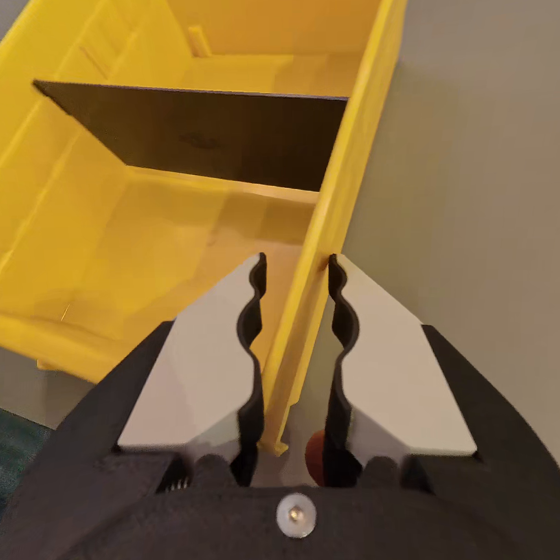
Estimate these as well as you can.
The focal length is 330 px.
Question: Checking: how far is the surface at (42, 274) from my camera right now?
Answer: About 23 centimetres.

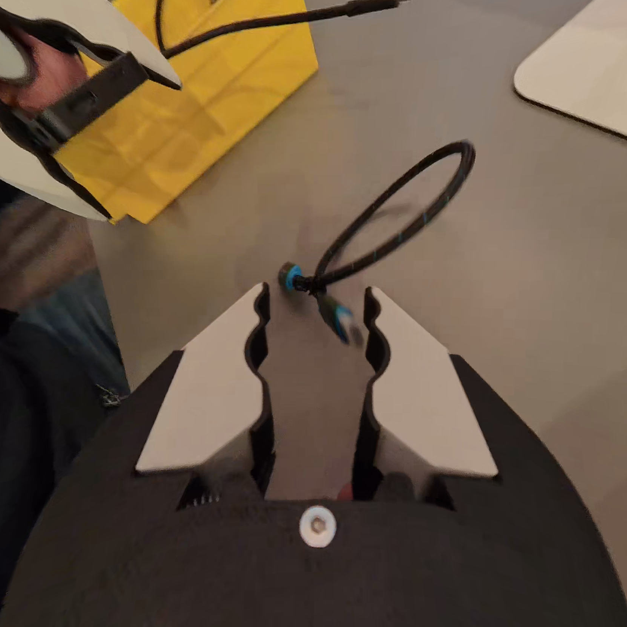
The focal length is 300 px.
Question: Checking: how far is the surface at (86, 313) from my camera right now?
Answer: About 37 centimetres.

